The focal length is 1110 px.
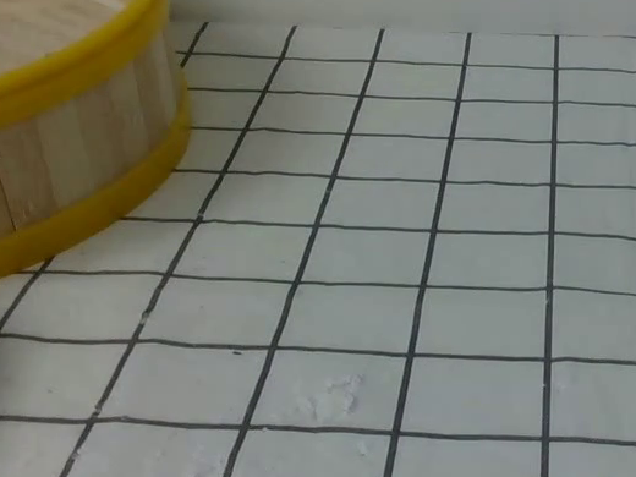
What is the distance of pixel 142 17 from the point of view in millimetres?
465

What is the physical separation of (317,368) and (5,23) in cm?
27.4

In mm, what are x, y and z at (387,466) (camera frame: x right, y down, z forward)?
(21, 70, 342)

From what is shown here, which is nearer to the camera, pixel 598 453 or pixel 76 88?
pixel 598 453

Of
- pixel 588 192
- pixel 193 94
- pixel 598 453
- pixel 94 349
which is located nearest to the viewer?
pixel 598 453

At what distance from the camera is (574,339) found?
38.5cm

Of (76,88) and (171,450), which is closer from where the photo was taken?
(171,450)

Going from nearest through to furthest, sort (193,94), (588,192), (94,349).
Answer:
(94,349), (588,192), (193,94)

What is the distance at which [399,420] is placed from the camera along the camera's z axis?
0.358 meters

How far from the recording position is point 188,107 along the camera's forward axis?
0.532 m

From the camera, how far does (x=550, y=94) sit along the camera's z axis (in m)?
0.542

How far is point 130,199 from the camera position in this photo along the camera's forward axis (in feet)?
1.556

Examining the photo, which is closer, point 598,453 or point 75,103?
point 598,453

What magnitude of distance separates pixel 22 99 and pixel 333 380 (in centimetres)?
15.0

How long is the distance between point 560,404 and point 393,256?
0.105 m

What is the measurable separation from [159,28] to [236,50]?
12.2 centimetres

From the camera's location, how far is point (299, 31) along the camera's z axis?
61.6 centimetres

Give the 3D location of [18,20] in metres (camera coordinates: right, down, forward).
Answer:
(-0.138, -0.103, 0.569)

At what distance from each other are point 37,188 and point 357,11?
240 millimetres

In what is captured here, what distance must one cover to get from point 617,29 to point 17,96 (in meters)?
0.325

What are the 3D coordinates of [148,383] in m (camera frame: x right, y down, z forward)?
(-0.055, 0.048, 0.385)

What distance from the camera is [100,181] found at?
0.459m

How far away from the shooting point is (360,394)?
14.59 inches
